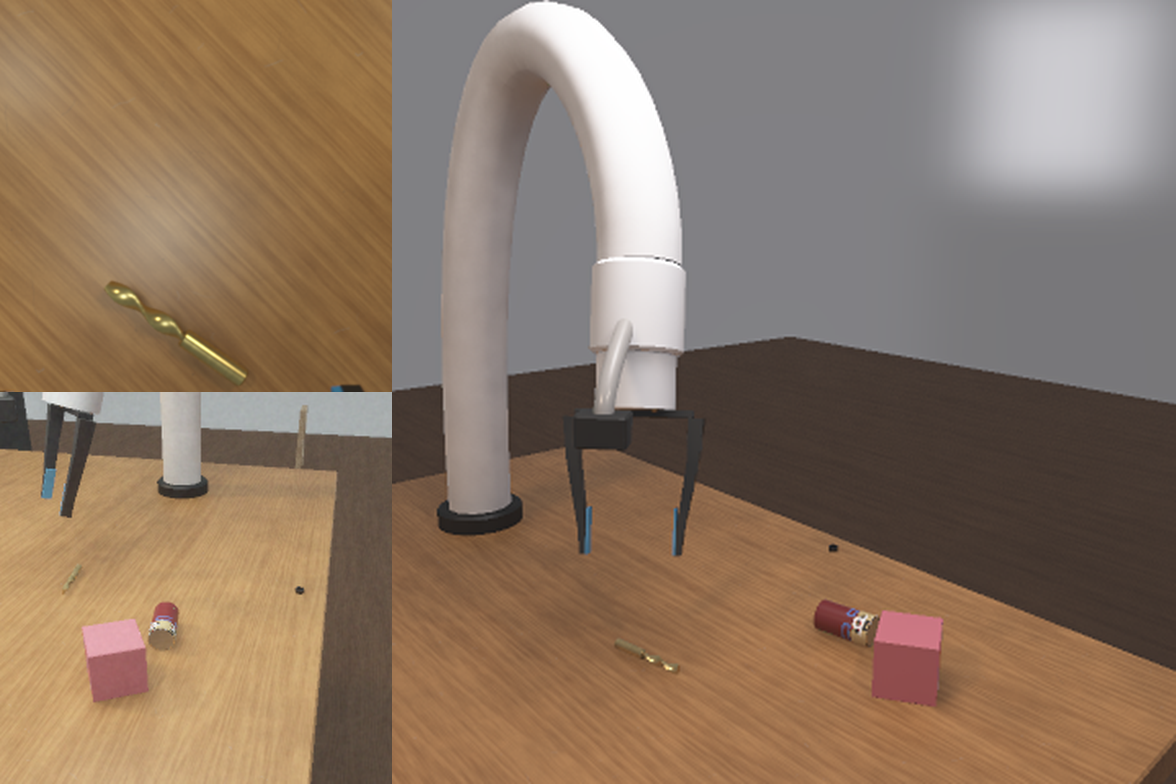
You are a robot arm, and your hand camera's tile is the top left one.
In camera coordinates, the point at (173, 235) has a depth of 18.7 cm.
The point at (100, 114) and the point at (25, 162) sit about 3.6 cm from each other.
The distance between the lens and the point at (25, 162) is 19.3 cm.
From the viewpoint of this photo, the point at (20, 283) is 19.0 cm away.
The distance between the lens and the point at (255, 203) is 18.6 cm.
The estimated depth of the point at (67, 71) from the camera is 19.4 cm.
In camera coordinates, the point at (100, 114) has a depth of 19.2 cm.
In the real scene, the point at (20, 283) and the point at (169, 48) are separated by 11.4 cm, point to point.
